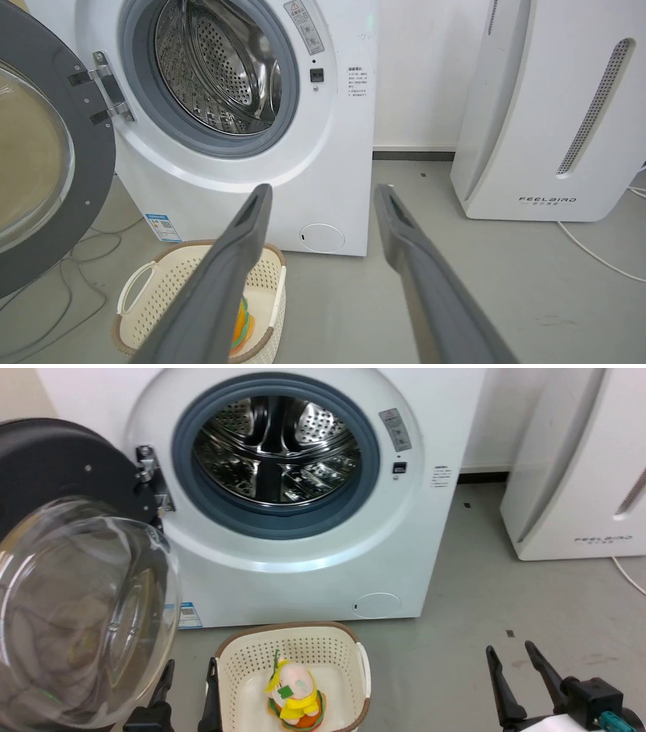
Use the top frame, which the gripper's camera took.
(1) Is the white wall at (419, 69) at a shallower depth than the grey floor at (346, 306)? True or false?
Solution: false
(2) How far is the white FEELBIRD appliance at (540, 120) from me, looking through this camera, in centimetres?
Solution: ~55.6 cm
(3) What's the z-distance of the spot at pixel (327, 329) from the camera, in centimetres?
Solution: ~56.9 cm
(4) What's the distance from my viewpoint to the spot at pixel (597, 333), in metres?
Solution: ~0.517 m
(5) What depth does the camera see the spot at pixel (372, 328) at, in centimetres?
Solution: ~56.6 cm
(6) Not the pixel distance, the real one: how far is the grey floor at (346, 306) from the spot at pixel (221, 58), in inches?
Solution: ~30.8 in
